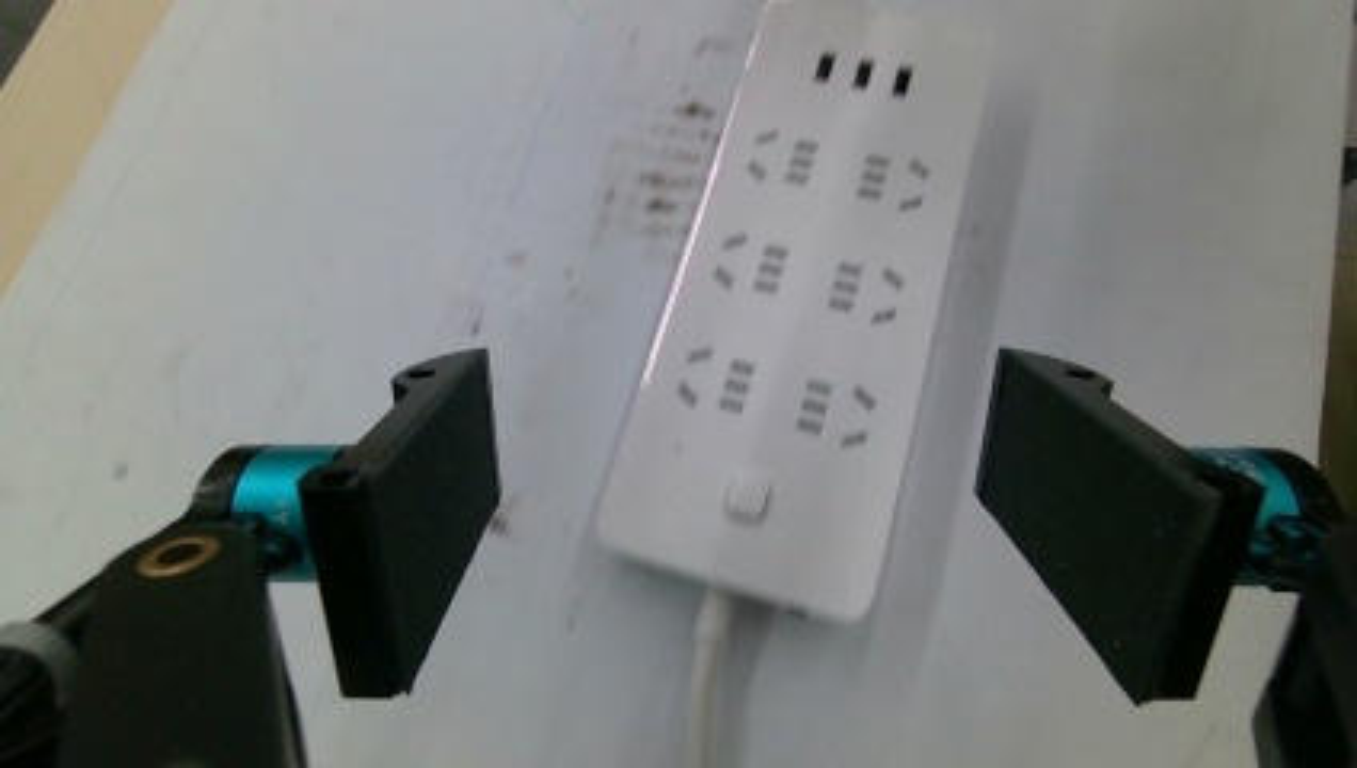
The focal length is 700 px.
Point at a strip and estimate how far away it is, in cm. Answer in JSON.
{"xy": [811, 289], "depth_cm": 23.0}
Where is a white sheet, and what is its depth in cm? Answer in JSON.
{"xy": [350, 193], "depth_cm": 29.2}
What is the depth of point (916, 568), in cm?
23.0
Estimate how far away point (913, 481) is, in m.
0.238
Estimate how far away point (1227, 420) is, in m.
0.233
